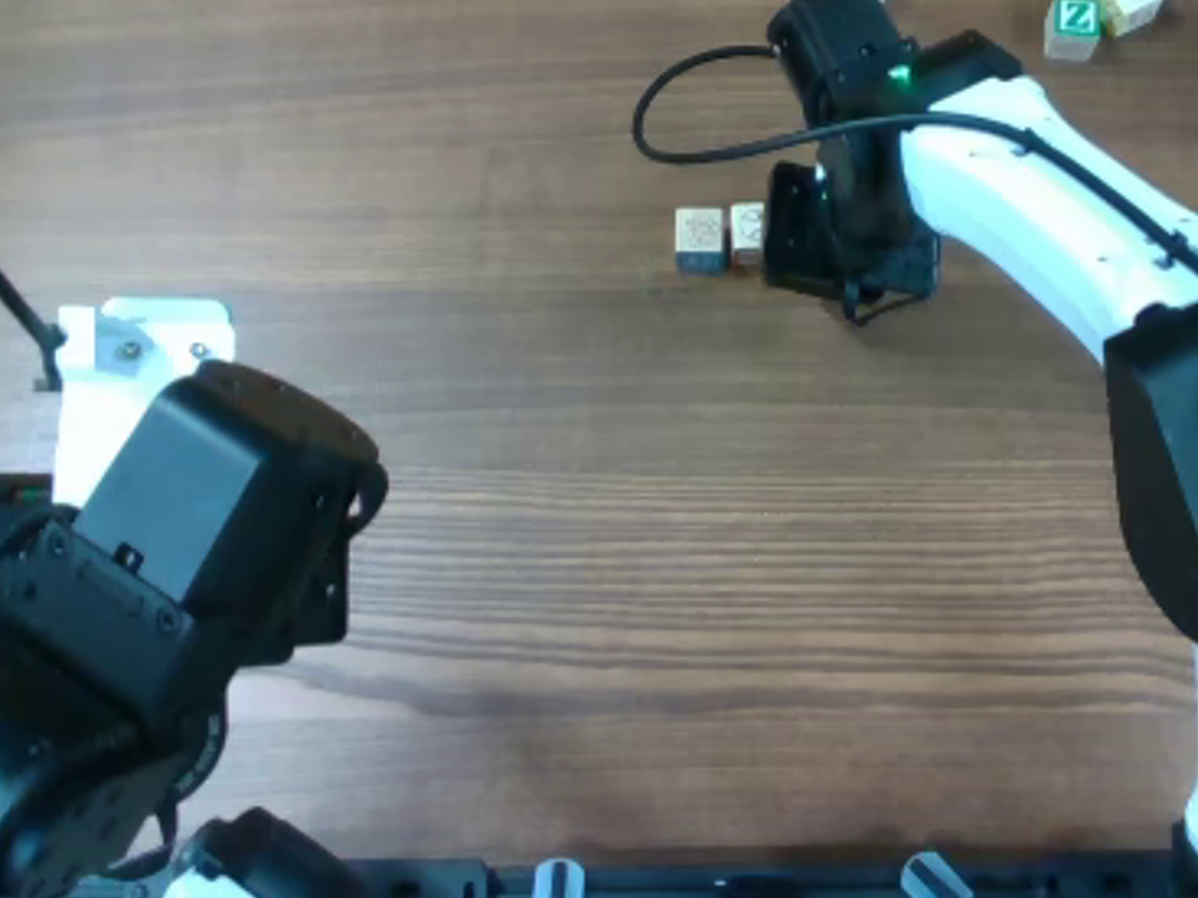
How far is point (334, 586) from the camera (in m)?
0.553
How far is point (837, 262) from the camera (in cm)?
82.6
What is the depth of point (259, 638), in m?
0.528
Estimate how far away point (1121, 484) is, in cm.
54.4
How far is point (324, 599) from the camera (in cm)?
55.3
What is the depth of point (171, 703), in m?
0.414
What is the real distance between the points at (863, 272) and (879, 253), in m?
0.032
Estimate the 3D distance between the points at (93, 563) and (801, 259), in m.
0.502
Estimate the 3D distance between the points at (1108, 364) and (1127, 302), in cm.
2.8
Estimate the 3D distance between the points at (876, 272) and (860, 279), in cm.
1.0
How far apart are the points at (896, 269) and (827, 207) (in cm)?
6.5
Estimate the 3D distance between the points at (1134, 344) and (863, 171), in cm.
20.9
